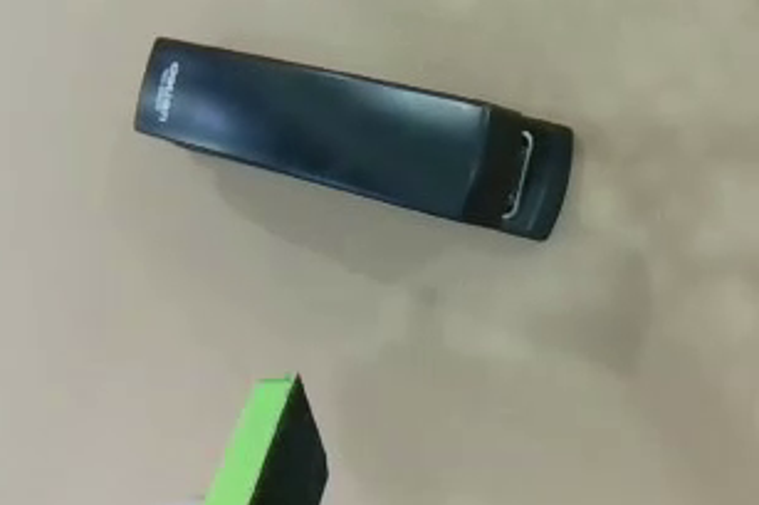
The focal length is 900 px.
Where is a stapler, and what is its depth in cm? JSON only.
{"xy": [352, 139], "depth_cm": 20.8}
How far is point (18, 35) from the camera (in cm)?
29.8
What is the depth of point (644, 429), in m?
0.238
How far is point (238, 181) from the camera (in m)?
0.272
